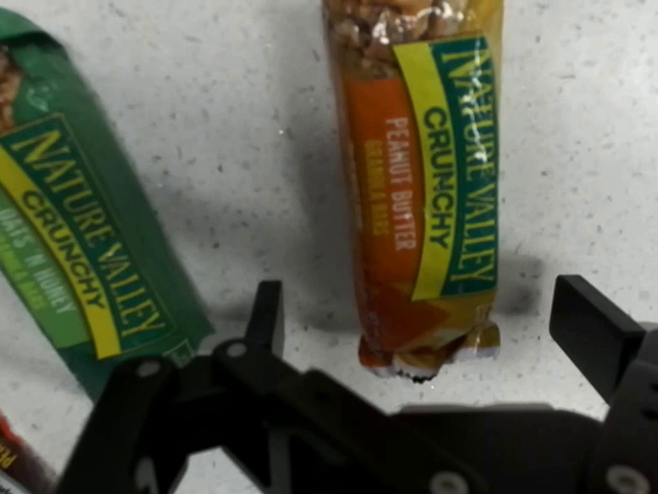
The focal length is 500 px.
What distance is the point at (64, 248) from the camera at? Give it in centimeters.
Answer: 13.2
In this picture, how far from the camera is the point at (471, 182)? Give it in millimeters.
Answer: 125
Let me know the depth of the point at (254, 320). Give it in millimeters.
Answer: 130
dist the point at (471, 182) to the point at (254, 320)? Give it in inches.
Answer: 2.6
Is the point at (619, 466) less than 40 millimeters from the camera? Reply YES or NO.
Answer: NO.
